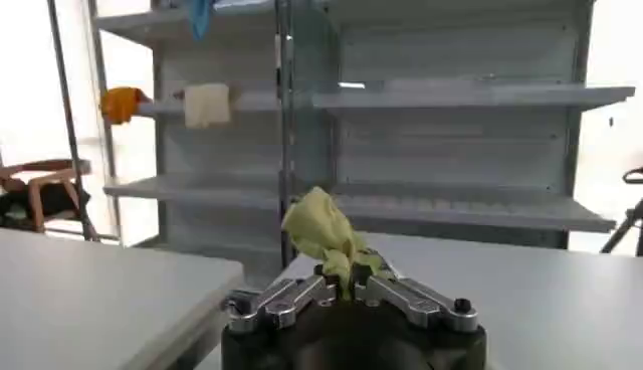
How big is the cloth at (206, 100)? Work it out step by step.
True size ≈ 14.8 cm
Endpoints: (206, 85), (208, 126)
Size in the image = √((208 - 206)² + (126 - 85)²) = 41 px
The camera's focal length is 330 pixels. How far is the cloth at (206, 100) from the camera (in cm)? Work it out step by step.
Distance from the camera = focal length · true size / size in the image = 330 · 14.8 / 41 = 119.1 cm
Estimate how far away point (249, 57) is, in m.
1.54
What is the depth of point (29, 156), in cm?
235.7
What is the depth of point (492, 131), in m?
1.28
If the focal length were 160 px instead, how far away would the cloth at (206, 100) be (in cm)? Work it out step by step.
Distance from the camera = focal length · true size / size in the image = 160 · 14.8 / 41 = 57.8 cm
